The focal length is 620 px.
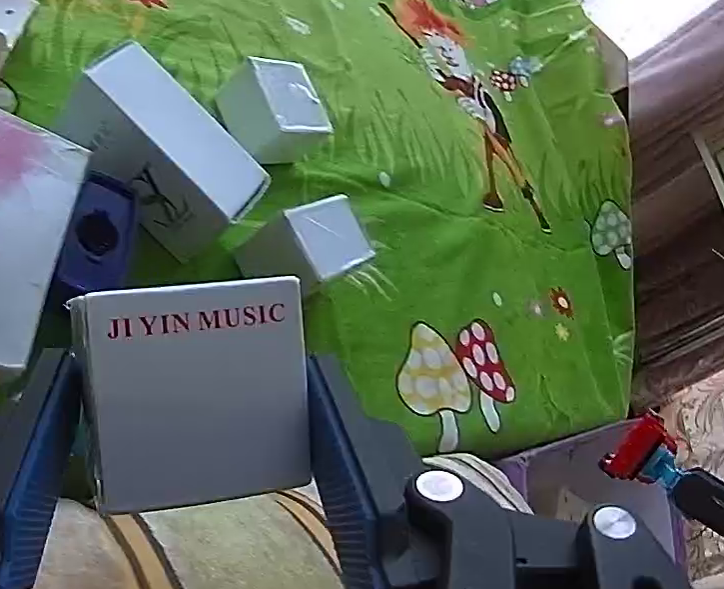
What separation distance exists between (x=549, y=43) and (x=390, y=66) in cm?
27.0

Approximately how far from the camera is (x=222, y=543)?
0.178 m

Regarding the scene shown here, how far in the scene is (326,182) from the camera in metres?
0.341

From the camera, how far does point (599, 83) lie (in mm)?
591

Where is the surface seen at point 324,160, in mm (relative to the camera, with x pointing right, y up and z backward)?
(-21, 77, -350)

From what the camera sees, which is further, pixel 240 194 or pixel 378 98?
pixel 378 98

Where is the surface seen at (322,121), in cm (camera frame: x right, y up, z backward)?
(-1.9, 8.8, -30.7)

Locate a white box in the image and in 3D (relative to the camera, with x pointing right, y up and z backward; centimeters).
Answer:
(198, 413), at (-2.7, -2.1, -10.3)

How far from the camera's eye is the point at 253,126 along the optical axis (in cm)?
29.1

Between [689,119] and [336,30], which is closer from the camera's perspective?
[336,30]

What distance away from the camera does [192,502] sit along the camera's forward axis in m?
0.102

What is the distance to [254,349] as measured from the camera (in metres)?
0.110

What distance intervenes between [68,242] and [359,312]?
0.165 metres

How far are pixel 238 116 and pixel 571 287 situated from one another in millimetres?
351

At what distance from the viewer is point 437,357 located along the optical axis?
355 millimetres

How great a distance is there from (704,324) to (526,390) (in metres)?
1.172

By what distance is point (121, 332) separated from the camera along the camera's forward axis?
0.097 meters

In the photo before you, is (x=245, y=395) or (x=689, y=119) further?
(x=689, y=119)
